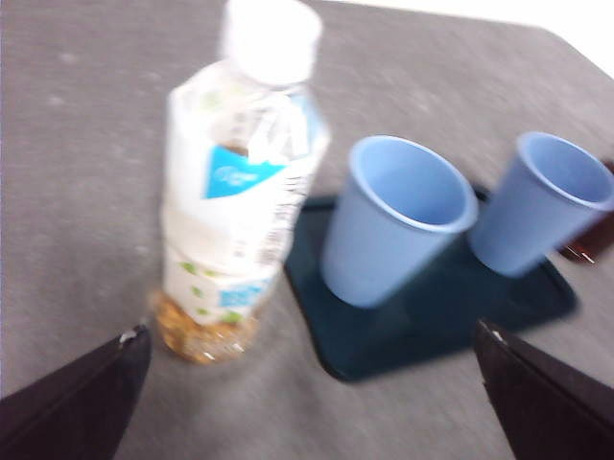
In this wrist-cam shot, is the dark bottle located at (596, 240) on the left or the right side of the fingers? The dark bottle located at (596, 240)? right.
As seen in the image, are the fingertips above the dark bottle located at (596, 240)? No.
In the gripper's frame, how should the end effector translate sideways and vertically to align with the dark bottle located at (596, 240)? It's 10.9 inches to the right and 3.5 inches down.
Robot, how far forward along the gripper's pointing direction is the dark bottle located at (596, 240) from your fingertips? Looks like 11.7 inches.
